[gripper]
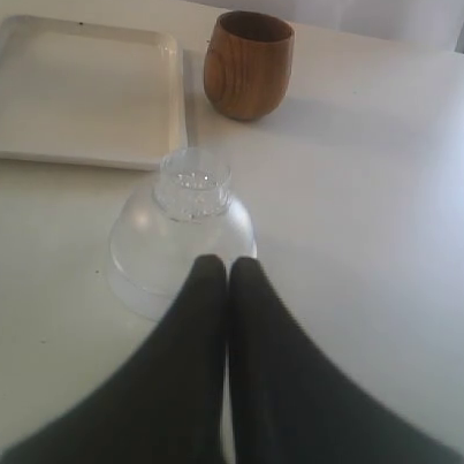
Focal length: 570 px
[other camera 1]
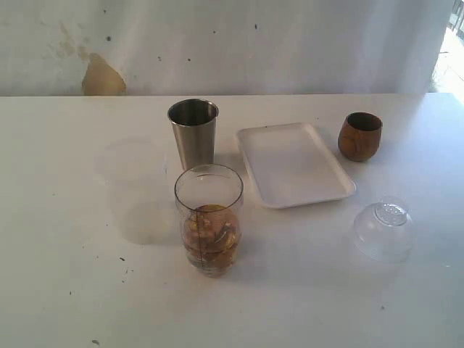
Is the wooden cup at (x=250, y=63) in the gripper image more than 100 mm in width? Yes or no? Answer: No
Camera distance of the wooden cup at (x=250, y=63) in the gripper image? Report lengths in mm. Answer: Approx. 463 mm
